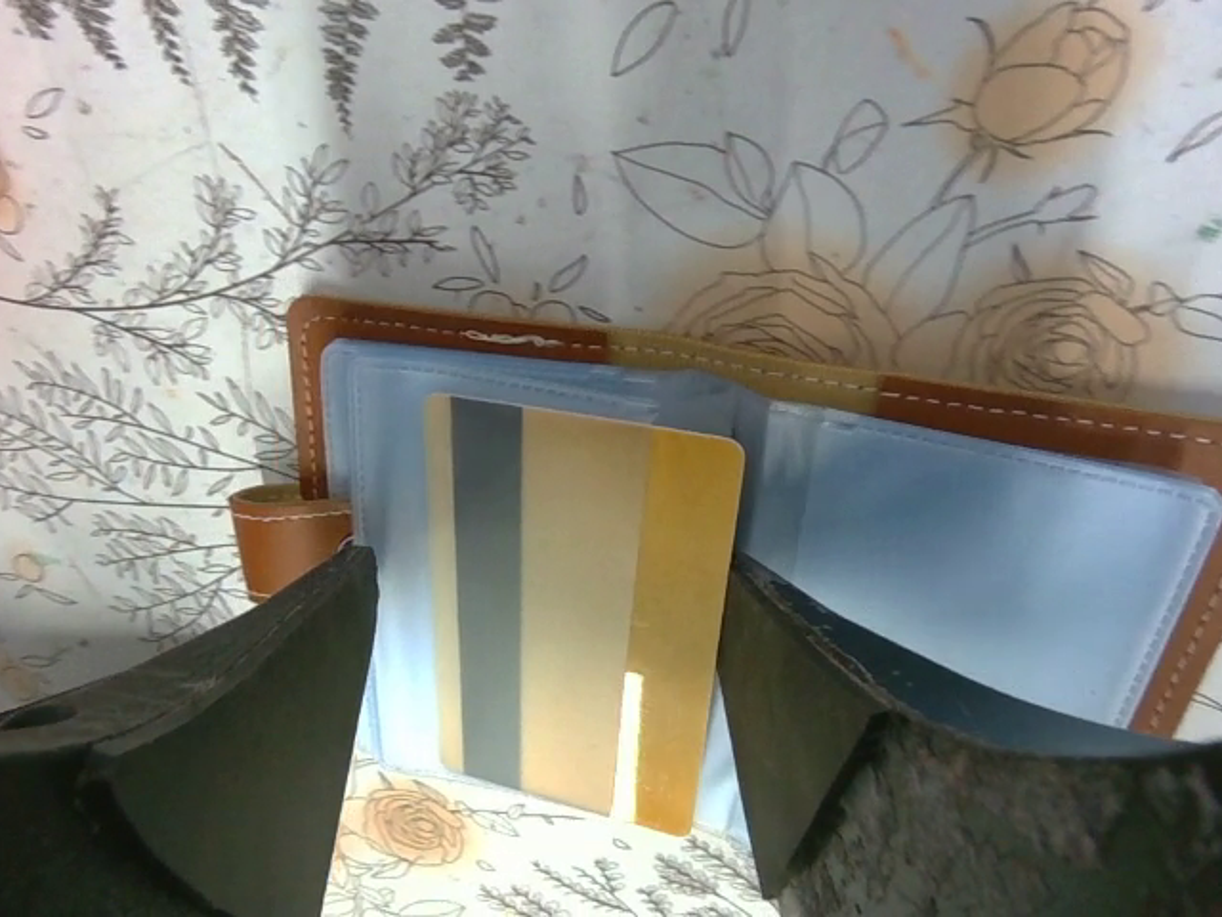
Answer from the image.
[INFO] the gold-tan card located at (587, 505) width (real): 5.1 cm
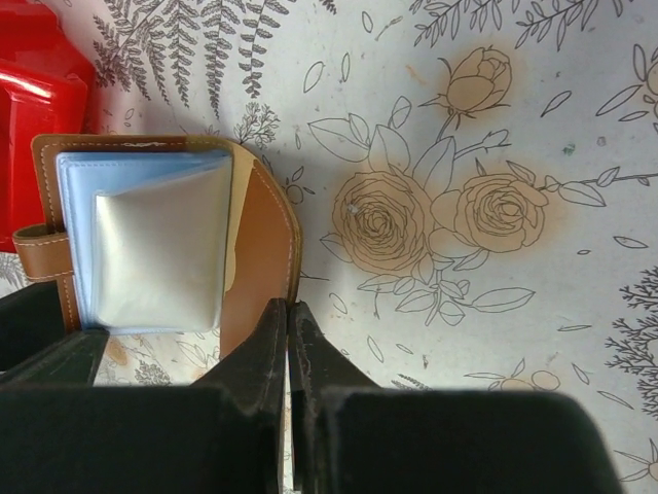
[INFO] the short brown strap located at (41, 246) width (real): 2.0 cm
